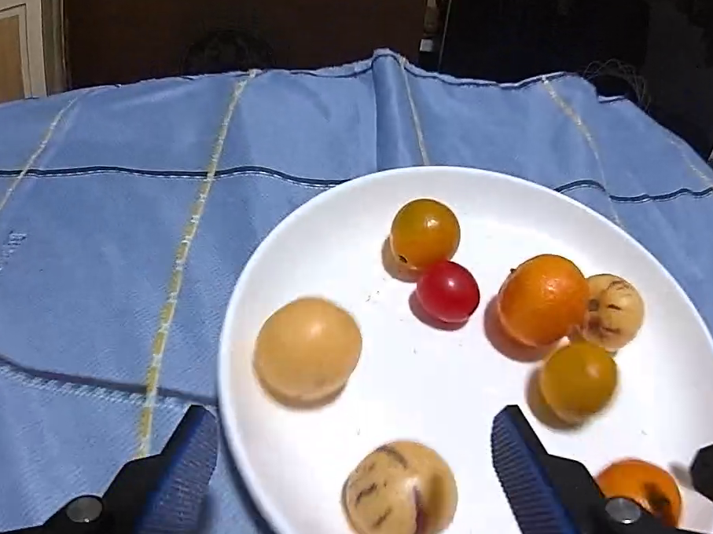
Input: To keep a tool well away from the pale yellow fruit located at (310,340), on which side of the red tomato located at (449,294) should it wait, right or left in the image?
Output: Right.
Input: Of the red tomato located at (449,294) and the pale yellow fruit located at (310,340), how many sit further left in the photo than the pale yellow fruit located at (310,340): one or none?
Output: None.
